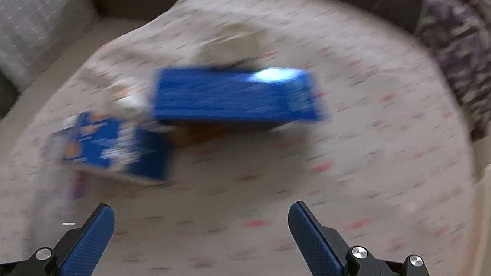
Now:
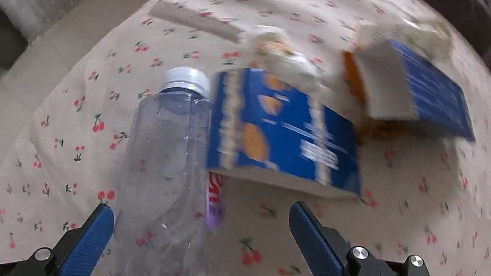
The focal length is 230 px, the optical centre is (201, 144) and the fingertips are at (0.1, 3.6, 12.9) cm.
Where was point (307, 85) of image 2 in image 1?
[133, 114]
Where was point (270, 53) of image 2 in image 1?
[111, 99]
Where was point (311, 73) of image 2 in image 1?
[135, 106]
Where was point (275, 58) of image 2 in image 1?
[110, 102]
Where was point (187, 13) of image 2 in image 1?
[94, 75]
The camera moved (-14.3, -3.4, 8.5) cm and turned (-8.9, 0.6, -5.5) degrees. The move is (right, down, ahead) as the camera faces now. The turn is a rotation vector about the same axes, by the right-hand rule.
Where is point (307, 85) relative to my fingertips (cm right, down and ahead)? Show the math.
Same point in image 1: (133, 114)
Lens distortion: too large to triangulate
Estimated depth ≈ 14.0 cm
Right of the camera ≈ 7.1 cm
Down from the camera ≈ -3.9 cm
Offset = (right, down, depth) - fingertips = (7.1, -3.9, 14.0) - (0.1, 3.6, 12.9) = (7.0, -7.5, 1.1) cm
Between the fingers? no
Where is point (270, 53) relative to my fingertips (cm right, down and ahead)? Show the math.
Same point in image 1: (111, 99)
Lens distortion: too large to triangulate
Estimated depth ≈ 14.5 cm
Right of the camera ≈ 4.8 cm
Down from the camera ≈ -6.2 cm
Offset = (right, down, depth) - fingertips = (4.8, -6.2, 14.5) - (0.1, 3.6, 12.9) = (4.7, -9.8, 1.6) cm
Between the fingers? no
